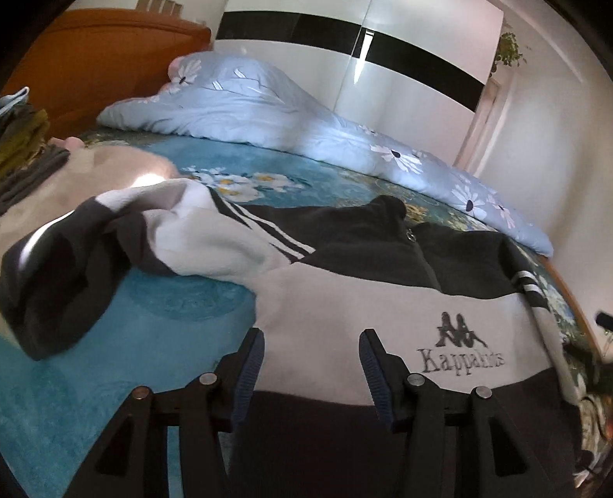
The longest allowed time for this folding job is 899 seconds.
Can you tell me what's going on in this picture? A gripper's two dark fingers reach toward a black and white Kappa-style jacket spread out on a bed, with rumpled bedding and other clothes around it.
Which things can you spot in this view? I can see a jacket, a bed with a wooden headboard, a pale blue floral quilt, a patterned teal bedspread, a pile of folded clothes, a white cabinet with a dark stripe, some green leaves and gripper fingers.
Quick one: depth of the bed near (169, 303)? Roughly 16.5 centimeters.
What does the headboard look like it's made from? It seems to be made of wood.
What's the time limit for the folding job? The time limit is 899 seconds.
